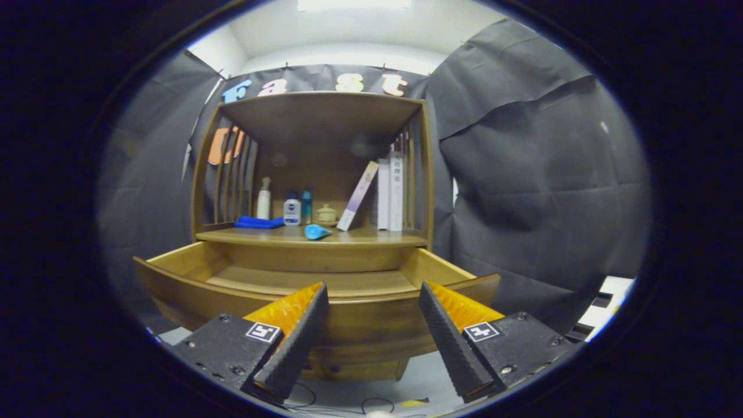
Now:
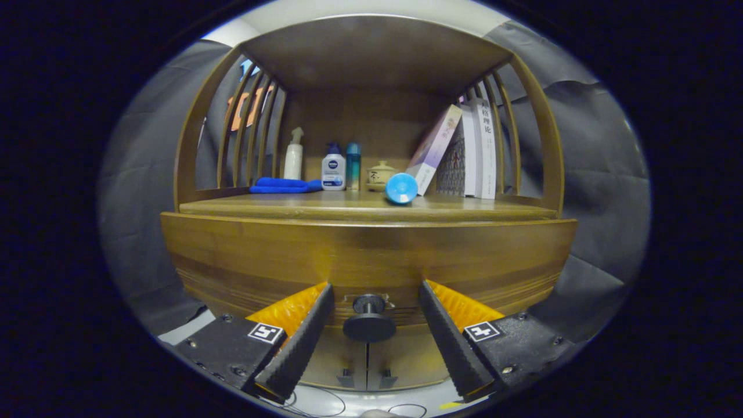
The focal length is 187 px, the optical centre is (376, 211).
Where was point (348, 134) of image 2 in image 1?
[303, 181]
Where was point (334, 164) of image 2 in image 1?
[292, 206]
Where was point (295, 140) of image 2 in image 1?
[264, 187]
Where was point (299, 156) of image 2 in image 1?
[268, 200]
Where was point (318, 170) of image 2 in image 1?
[281, 211]
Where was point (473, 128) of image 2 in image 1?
[387, 178]
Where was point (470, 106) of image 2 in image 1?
[387, 159]
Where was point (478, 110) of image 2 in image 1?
[391, 162]
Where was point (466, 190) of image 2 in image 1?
[380, 226]
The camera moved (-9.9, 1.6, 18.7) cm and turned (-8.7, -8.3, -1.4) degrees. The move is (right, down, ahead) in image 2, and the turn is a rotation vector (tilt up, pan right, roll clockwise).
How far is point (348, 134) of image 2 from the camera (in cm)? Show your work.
In image 1: (303, 181)
Lens distortion: too large to triangulate
Depth ≈ 48.8 cm
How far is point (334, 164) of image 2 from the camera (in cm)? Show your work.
In image 1: (292, 206)
Lens distortion: too large to triangulate
Depth ≈ 45.1 cm
